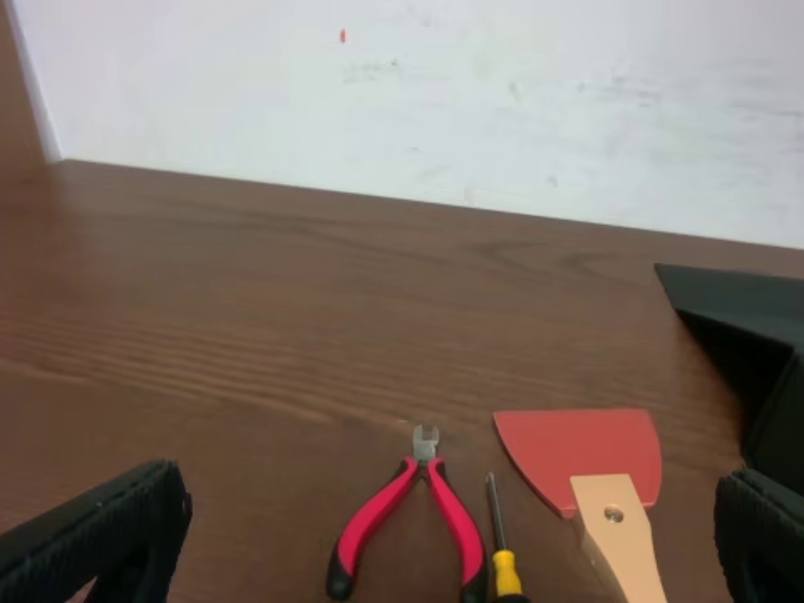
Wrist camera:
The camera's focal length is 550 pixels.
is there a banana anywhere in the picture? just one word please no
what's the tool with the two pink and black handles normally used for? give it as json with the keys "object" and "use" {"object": "pliers", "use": "cutting or gripping wire"}
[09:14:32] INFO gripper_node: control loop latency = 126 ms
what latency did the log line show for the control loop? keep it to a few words 126 ms
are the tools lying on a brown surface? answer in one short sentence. yes, they're lying on a brown wood-look surface.
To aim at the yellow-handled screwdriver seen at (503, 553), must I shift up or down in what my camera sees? down
